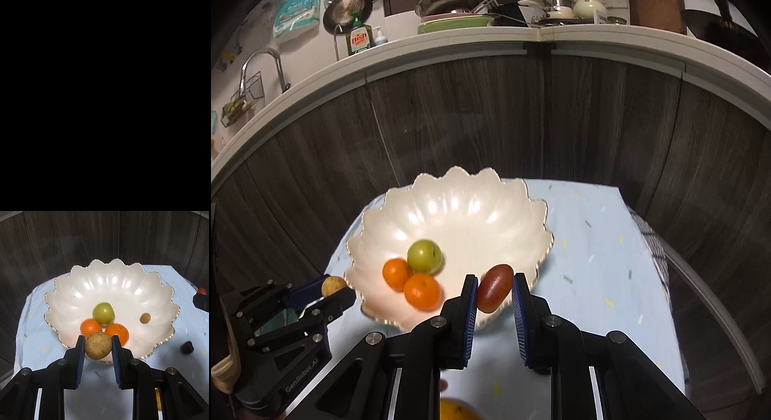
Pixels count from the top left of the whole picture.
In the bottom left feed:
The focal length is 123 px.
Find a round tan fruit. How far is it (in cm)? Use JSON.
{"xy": [98, 346], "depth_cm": 10.3}
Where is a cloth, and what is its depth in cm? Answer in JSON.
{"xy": [200, 331], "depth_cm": 23.2}
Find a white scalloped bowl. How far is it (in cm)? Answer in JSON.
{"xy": [139, 283], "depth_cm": 31.9}
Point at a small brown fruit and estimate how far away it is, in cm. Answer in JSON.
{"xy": [145, 318], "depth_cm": 25.3}
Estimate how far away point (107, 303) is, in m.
0.246
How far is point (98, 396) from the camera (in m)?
0.173
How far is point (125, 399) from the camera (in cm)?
16.5
